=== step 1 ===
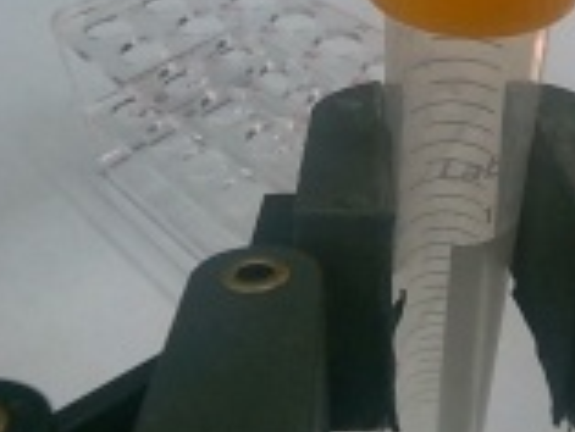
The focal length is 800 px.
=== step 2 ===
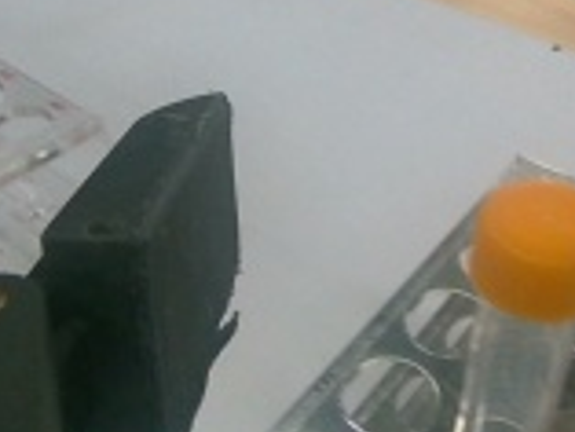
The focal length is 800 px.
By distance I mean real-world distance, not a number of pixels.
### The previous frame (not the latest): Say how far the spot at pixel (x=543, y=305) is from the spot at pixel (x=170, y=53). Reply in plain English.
I get 0.219 metres.

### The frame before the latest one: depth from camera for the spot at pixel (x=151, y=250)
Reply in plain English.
I'd estimate 0.310 metres.

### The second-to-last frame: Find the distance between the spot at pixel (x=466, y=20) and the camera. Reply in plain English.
Approximately 0.065 metres.

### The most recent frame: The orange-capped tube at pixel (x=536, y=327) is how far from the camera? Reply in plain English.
That's 0.115 metres.

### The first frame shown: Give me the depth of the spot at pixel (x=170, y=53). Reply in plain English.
Around 0.281 metres.

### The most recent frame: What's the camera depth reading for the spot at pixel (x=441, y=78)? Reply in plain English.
That's 0.371 metres.

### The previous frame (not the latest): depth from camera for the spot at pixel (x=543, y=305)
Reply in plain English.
I'd say 0.084 metres.

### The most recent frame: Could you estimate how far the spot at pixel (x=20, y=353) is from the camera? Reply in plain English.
Its depth is about 0.067 metres.

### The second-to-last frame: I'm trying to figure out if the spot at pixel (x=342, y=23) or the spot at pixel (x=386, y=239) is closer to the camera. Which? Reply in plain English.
The spot at pixel (x=386, y=239) is nearer.

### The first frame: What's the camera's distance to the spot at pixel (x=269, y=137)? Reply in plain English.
About 0.242 metres from the camera.

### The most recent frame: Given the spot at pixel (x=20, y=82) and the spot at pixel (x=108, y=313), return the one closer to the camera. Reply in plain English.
The spot at pixel (x=108, y=313), by the look of it.

